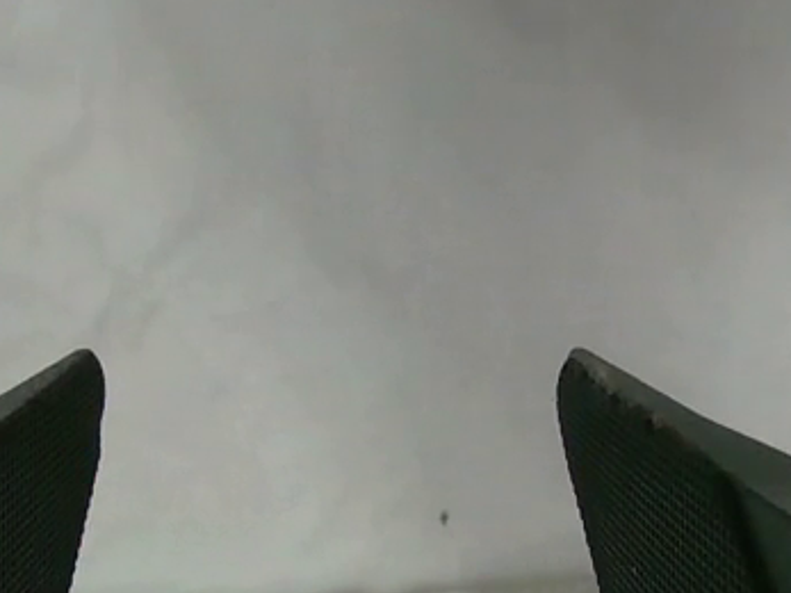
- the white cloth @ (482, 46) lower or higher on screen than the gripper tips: Higher.
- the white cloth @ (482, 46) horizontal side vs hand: Right.
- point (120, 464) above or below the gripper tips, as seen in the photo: Below.
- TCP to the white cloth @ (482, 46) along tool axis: 8.9 centimeters.
